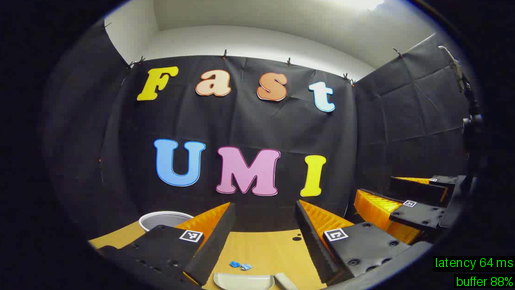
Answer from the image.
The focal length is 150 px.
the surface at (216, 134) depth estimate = 63.4 cm
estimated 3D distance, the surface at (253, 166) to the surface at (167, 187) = 44.4 cm
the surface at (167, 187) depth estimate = 59.4 cm
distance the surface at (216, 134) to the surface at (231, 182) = 25.4 cm
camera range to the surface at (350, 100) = 73.9 cm
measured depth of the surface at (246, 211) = 64.4 cm
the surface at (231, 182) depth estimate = 63.5 cm
